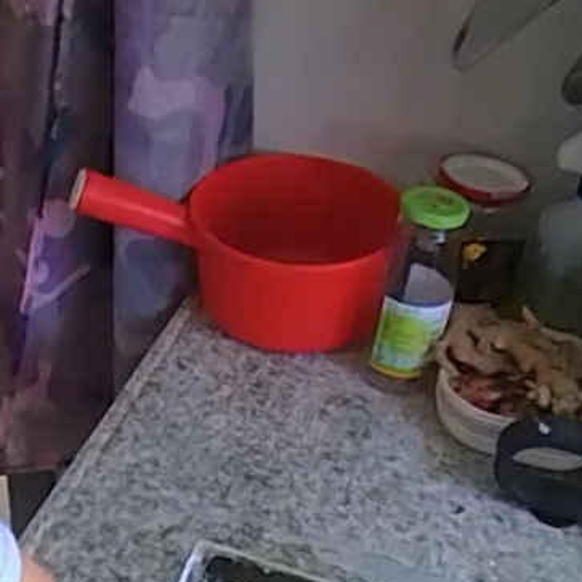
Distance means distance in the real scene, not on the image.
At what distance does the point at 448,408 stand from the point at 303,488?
0.135 metres

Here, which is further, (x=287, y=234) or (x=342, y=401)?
(x=287, y=234)

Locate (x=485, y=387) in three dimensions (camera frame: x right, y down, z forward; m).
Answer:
(0.146, 0.073, 0.690)

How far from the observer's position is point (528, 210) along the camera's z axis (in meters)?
0.749

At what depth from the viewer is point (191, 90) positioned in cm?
71.5

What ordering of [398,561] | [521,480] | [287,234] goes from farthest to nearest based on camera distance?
[287,234] → [521,480] → [398,561]

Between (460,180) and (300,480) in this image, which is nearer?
(300,480)

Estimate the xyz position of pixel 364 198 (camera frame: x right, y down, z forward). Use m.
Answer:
(0.064, -0.081, 0.800)

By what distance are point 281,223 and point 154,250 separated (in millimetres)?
140

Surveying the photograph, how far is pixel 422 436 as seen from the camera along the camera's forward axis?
2.284 ft

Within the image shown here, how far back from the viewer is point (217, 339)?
0.758 meters

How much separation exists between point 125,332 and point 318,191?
216 mm

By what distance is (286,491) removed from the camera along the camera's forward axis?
2.065ft

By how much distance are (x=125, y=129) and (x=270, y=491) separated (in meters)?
0.307

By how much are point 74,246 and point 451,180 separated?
1.141 ft

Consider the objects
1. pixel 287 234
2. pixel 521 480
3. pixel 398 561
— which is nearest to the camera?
pixel 398 561

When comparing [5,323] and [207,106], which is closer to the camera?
[207,106]

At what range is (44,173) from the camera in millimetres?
769

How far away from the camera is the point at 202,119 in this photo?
0.737 meters

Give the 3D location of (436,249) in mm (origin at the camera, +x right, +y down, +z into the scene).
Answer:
(116, -33, 736)

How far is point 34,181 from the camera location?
779 millimetres

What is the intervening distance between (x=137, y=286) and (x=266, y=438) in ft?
0.641

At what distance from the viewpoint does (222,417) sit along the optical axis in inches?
26.94
